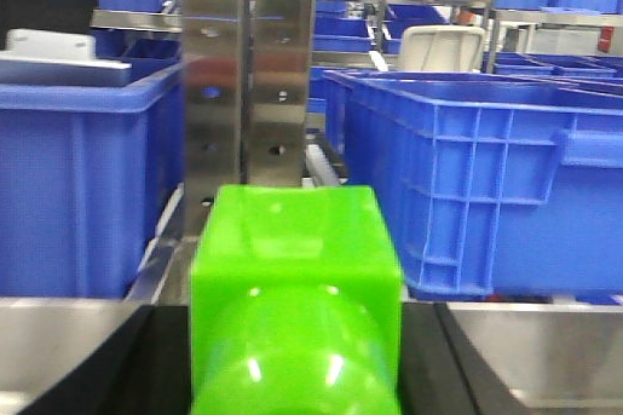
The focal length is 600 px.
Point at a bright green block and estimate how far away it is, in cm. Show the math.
Pixel: (295, 271)
Edge pixels: (191, 337), (401, 337)
Size in the image = 401 - 191 = 210 px
Actual size ≈ 3.0 cm
Distance = focal length · actual size / size in the image = 600 · 3.0 / 210 = 8.6 cm
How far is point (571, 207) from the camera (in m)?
0.481
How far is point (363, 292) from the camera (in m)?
0.086
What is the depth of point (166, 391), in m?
0.089
